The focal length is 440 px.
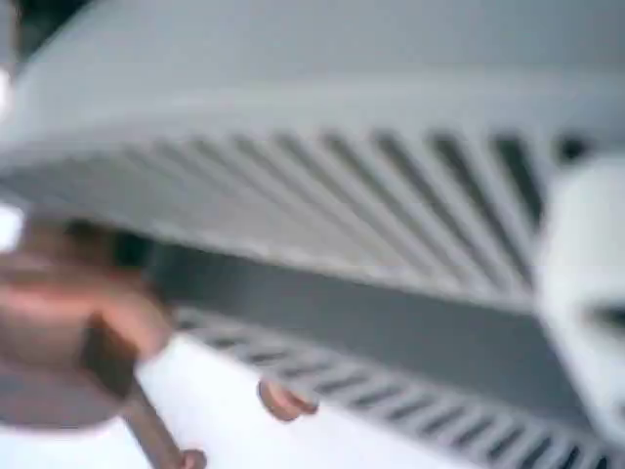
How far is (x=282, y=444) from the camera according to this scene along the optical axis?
0.23m

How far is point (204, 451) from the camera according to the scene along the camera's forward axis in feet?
0.75

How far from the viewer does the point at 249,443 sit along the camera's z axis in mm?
231

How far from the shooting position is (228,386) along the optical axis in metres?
0.24

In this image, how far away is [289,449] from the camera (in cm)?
23.0

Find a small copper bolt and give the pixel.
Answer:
(284,401)
